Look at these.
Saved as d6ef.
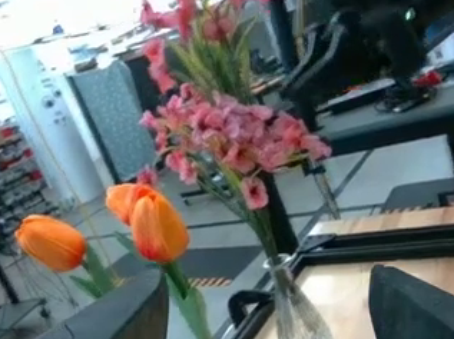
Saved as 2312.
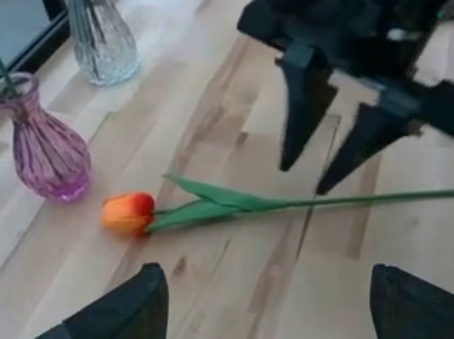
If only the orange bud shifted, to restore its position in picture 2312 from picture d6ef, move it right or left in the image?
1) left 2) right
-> 2
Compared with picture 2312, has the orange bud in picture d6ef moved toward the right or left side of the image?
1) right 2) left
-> 2
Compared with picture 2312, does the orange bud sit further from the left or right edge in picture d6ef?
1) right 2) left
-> 1
